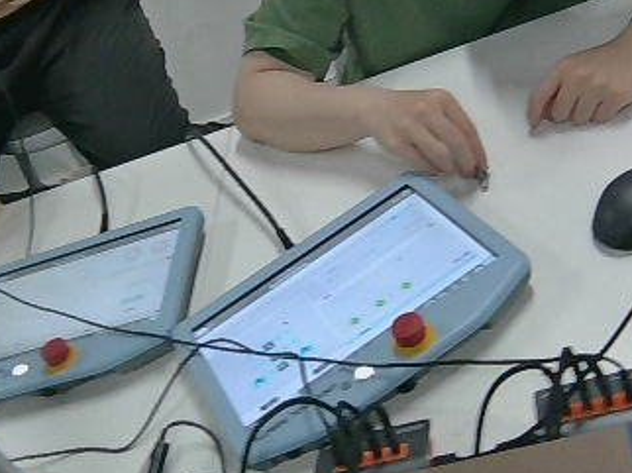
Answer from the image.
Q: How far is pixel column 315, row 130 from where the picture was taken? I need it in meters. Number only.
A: 1.029
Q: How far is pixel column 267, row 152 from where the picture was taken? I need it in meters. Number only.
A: 1.127
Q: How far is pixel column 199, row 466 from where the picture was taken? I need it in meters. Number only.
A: 0.778
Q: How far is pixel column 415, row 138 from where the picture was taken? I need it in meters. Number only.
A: 0.907
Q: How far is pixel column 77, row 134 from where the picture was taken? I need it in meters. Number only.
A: 1.458
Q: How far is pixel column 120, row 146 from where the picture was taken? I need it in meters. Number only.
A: 1.436
